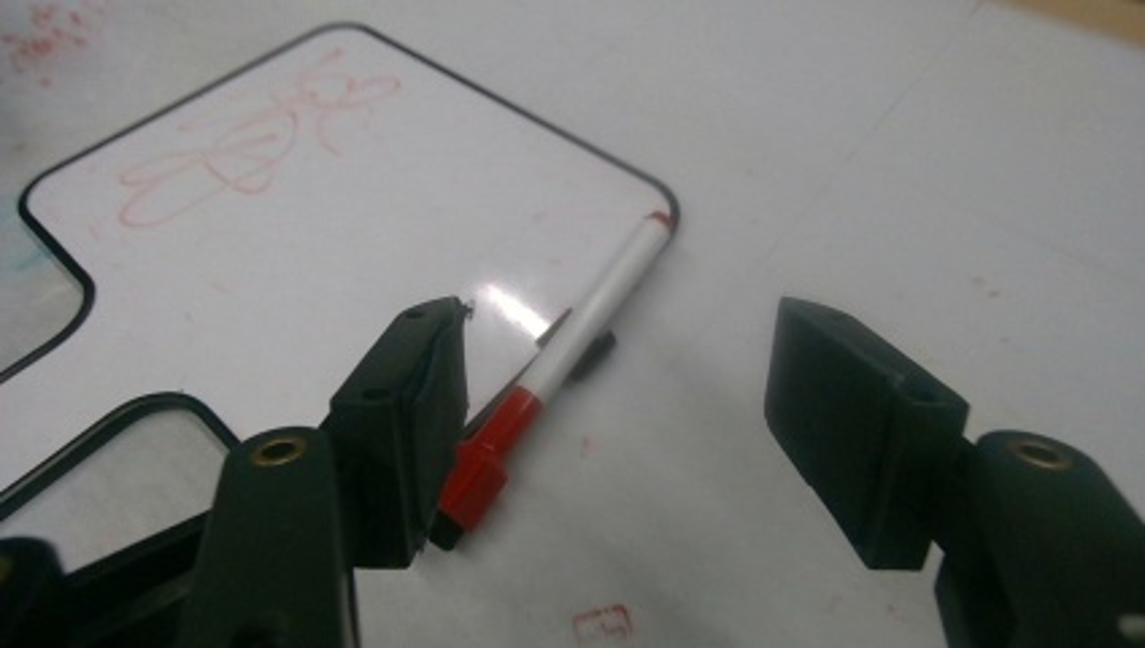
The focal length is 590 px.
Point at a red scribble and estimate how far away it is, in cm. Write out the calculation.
Pixel: (255, 128)
Endpoints: (125, 205), (389, 75)
Apparent span = √((389 − 125)² + (205 − 75)²) = 294 px
True span ≈ 11.4 cm
Depth = focal length × true span / apparent span = 590 × 11.4 / 294 = 22.9 cm
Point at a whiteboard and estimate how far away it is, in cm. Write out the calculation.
Pixel: (338, 193)
Endpoints: (75, 268), (652, 181)
Apparent span = √((652 − 75)² + (268 − 181)²) = 584 px
True span ≈ 20.2 cm
Depth = focal length × true span / apparent span = 590 × 20.2 / 584 = 20.4 cm
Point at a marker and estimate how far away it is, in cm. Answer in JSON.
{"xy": [479, 479], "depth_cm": 15.2}
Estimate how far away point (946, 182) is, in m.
0.221
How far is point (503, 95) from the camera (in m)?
0.252
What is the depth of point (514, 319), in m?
0.183
